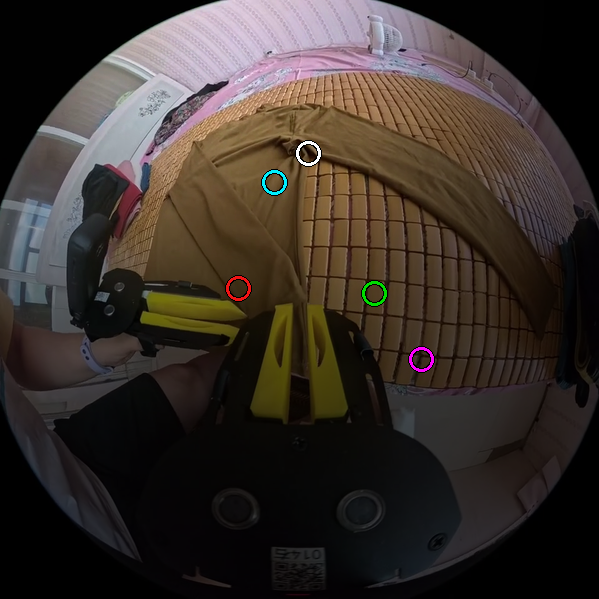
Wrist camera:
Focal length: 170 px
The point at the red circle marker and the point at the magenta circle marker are 29 cm apart.
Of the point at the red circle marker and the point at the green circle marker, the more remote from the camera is the point at the red circle marker.
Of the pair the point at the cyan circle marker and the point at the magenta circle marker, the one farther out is the point at the cyan circle marker.
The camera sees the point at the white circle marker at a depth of 26 cm.
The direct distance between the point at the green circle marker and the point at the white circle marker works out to 28 cm.
